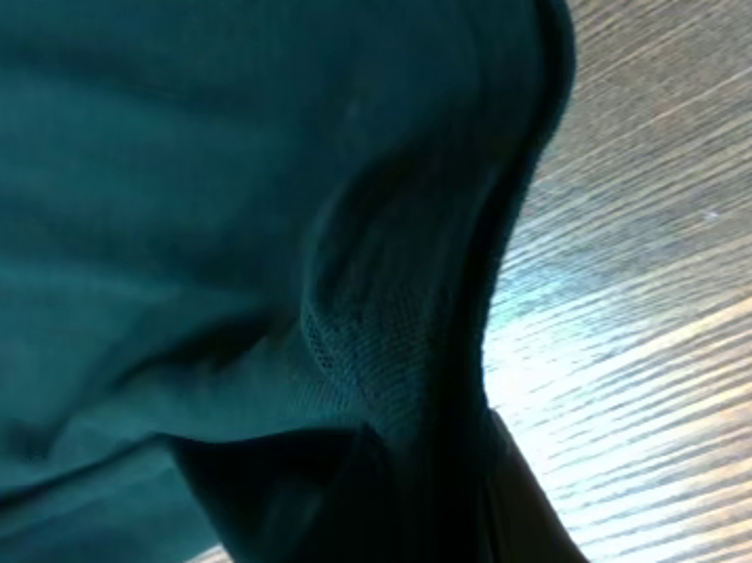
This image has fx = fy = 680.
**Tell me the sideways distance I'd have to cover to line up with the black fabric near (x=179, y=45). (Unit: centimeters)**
Maybe 6.7 centimeters left.

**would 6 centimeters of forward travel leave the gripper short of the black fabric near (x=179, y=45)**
Yes

